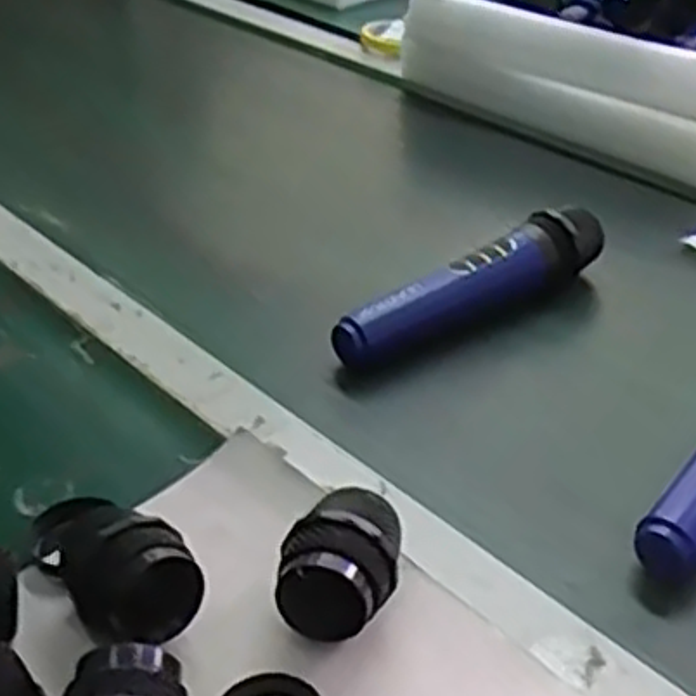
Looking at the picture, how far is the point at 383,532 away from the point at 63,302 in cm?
32.6

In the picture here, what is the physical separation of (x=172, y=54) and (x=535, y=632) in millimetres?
1107

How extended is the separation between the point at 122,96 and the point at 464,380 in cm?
62.6

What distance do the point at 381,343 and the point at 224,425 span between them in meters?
0.105

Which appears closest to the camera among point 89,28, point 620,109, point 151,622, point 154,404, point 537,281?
point 151,622

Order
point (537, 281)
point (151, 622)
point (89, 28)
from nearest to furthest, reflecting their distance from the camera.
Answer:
point (151, 622), point (537, 281), point (89, 28)

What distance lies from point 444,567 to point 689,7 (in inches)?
22.96

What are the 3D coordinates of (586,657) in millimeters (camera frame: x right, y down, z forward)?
(98, 128, 435)

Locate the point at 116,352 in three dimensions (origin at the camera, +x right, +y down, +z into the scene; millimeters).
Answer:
(-136, 2, 633)

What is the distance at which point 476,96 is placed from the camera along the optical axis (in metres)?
0.946

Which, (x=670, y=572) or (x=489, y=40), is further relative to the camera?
(x=489, y=40)

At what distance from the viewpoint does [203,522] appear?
1.699ft

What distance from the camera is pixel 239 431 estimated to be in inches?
21.31

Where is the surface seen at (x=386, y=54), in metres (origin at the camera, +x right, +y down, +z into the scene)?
(0.040, -0.304, 1.082)

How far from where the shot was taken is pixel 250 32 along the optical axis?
1.339 meters

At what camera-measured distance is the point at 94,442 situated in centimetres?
58.0

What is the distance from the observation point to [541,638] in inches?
17.48

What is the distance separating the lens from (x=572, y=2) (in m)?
0.938

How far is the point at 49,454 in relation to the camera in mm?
582

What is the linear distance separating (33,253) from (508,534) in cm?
37.7

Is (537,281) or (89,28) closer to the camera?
(537,281)

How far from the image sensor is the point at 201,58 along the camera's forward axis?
134.1 cm

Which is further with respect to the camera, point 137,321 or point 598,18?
point 598,18
